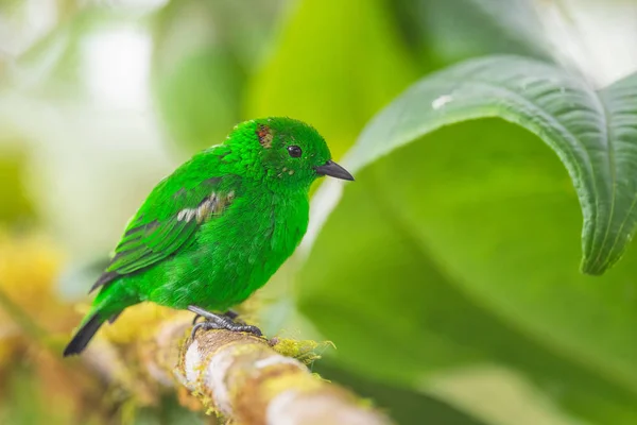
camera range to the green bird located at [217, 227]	37.3cm
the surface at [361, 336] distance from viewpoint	54.6cm
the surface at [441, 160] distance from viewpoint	49.0cm
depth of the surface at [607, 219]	31.0cm
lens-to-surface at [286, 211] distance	37.6cm
